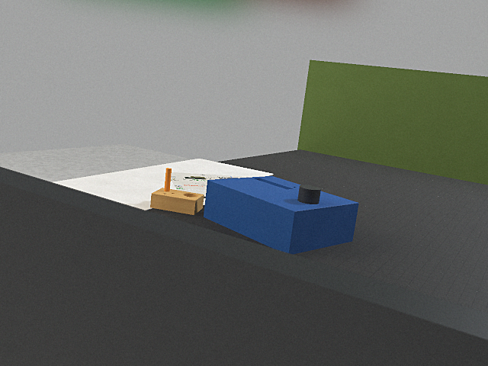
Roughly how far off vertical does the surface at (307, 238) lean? 0 degrees
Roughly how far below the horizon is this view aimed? 12 degrees
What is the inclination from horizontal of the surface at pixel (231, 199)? 90 degrees
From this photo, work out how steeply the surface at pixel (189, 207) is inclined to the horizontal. 90 degrees
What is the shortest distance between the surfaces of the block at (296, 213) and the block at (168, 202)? 1.7 cm
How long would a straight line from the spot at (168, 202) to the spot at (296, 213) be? 26.5 cm
